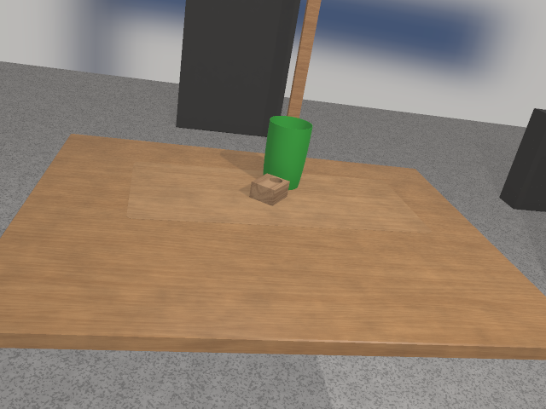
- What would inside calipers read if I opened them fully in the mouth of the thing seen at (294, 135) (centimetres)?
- About 10.2 cm.
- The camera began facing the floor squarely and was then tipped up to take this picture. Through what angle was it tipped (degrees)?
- About 65 deg.
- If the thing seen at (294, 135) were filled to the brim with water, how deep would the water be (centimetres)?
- About 15.6 cm.
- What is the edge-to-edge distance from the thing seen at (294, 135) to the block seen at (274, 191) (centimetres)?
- About 1.4 cm.
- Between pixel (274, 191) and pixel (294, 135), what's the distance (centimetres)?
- About 14.4 cm.
